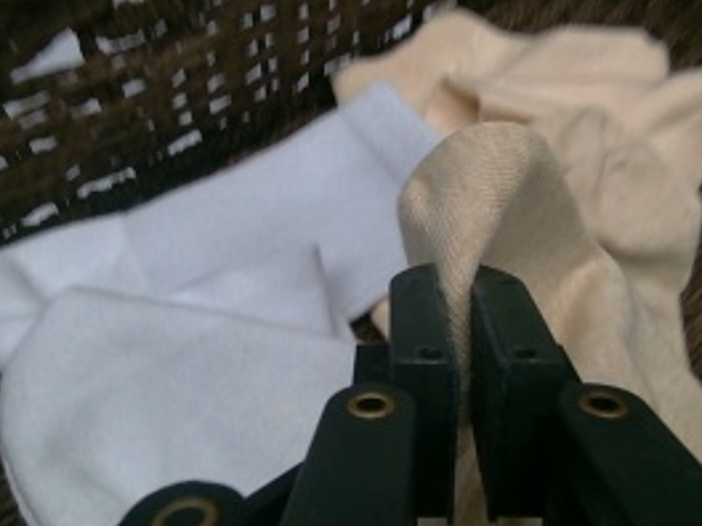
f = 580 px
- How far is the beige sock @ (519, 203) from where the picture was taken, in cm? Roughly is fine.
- 11 centimeters.
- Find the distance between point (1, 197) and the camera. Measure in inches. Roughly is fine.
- 7 inches.
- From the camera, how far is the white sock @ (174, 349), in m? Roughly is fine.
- 0.14 meters.
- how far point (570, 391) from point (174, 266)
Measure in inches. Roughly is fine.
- 5 inches.
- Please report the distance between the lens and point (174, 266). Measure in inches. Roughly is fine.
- 7 inches.
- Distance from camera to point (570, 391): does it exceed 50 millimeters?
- Yes.
